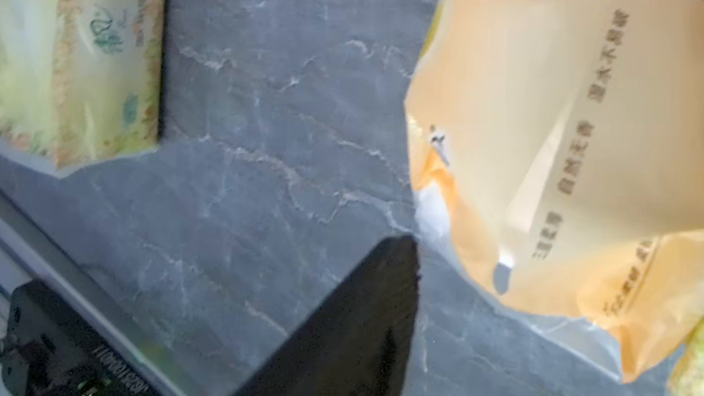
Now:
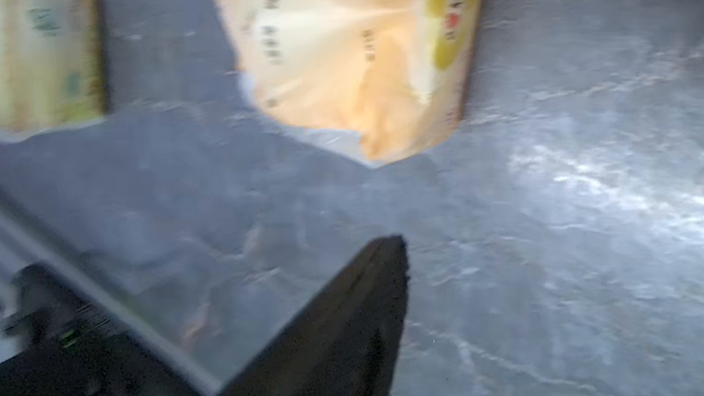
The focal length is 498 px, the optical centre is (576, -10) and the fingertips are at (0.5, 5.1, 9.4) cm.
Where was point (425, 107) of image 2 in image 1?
[678, 326]
